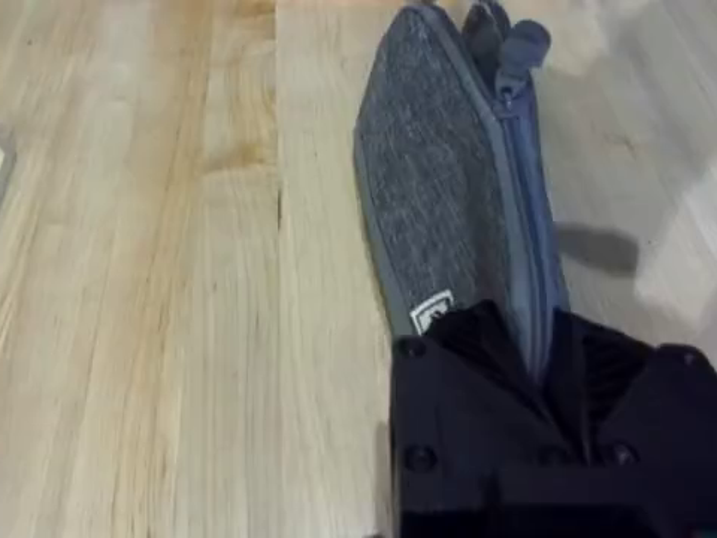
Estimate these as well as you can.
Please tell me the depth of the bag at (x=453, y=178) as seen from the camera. about 21.4 cm
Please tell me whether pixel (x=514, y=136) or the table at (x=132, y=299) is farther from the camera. the table at (x=132, y=299)
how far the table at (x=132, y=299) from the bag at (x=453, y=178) about 17.7 cm
